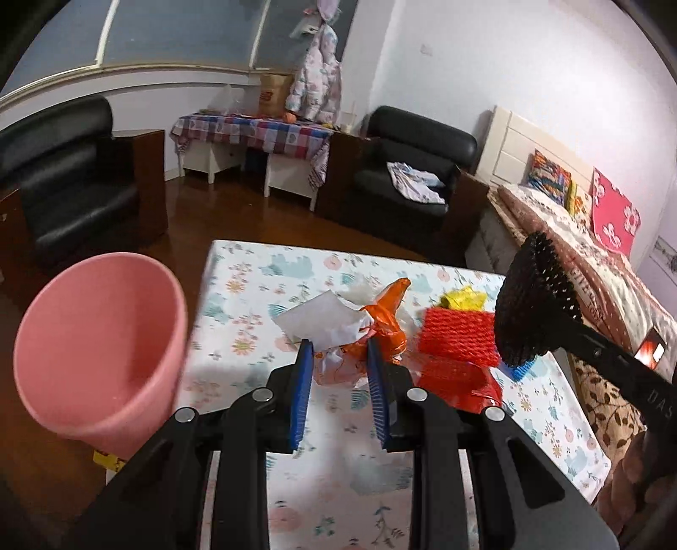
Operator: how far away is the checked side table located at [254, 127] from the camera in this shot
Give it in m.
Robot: about 1.40 m
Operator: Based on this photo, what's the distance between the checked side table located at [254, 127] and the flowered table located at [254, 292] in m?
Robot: about 1.54 m
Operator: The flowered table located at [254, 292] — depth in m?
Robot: about 0.29 m
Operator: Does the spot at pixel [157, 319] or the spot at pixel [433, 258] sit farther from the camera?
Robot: the spot at pixel [433, 258]
